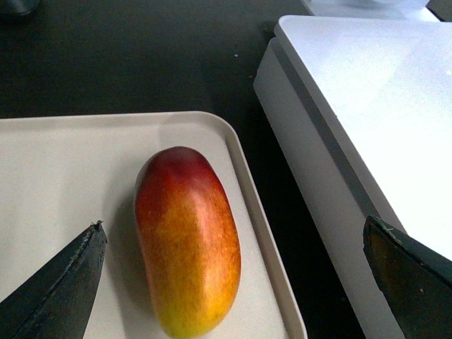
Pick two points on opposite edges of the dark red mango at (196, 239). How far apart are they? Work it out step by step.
Physical span ≈ 5.6 cm
Endpoints: (141, 251), (236, 231)
Span in pixels = √((236 - 141)² + (251 - 231)²) = 97 px
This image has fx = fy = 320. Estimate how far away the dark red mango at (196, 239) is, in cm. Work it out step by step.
Distance from the camera = focal length × physical span / span in pixels = 320 × 5.6 / 97 = 18.5 cm
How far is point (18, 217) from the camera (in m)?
0.221
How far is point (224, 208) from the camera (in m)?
0.189
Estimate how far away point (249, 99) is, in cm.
33.6
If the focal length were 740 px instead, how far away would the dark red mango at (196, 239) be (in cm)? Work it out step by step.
Distance from the camera = focal length × physical span / span in pixels = 740 × 5.6 / 97 = 42.7 cm
